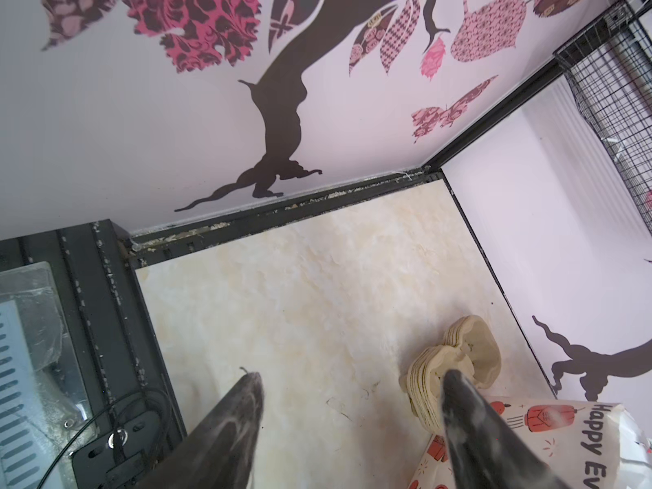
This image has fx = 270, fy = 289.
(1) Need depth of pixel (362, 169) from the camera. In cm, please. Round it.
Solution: roughly 61 cm
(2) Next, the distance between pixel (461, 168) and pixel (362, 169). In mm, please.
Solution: roughly 316 mm
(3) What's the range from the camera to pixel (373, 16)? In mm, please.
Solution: roughly 249 mm
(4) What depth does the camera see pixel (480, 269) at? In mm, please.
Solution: roughly 675 mm
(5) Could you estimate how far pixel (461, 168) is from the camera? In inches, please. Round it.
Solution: roughly 28 in
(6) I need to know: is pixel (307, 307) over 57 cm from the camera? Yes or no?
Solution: no
